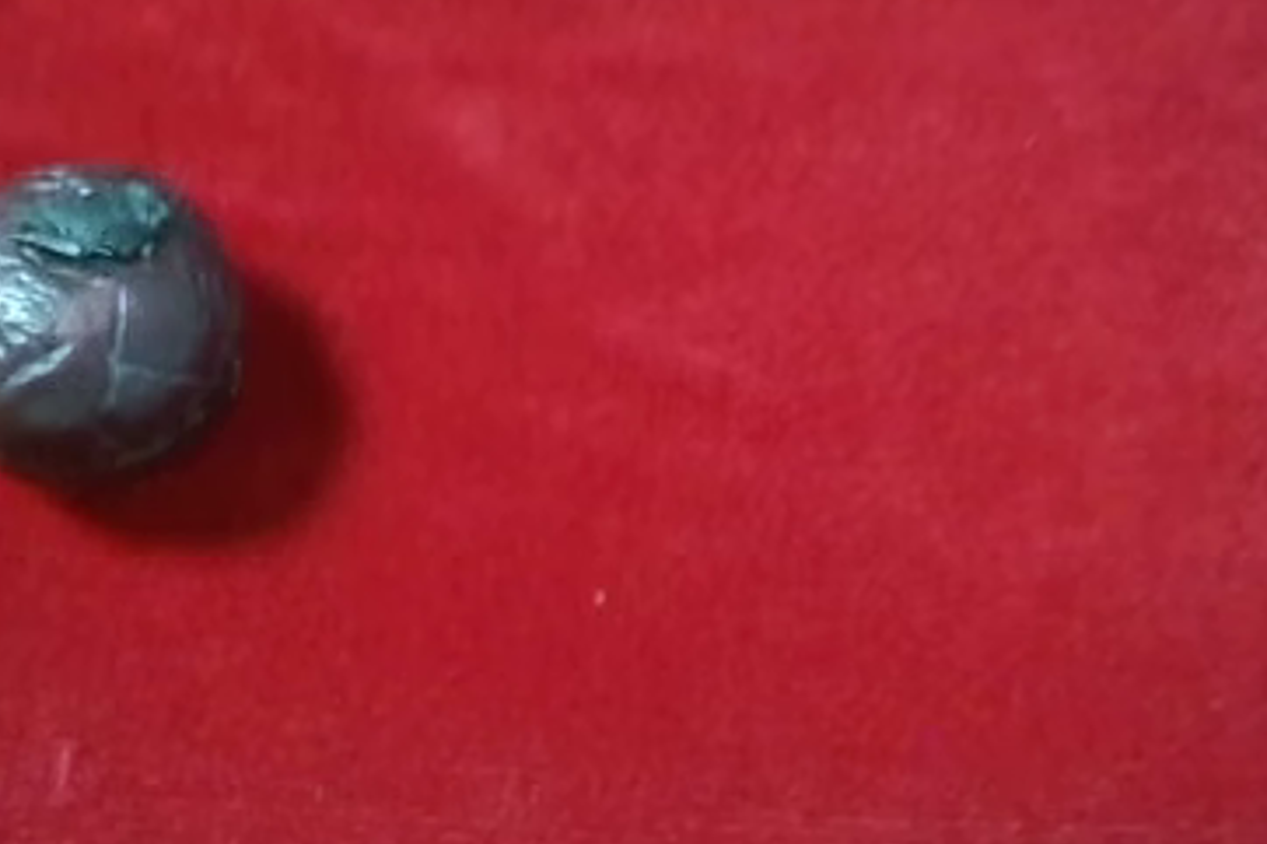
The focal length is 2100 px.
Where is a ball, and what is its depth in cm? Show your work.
Pixel: (71, 327)
Edges: (75, 169), (75, 481)
Size in the image = 481 - 169 = 312 px
True size ≈ 5.5 cm
Distance = focal length · true size / size in the image = 2100 · 5.5 / 312 = 37.0 cm
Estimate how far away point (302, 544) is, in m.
0.400
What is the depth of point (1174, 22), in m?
0.444
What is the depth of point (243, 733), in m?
0.387
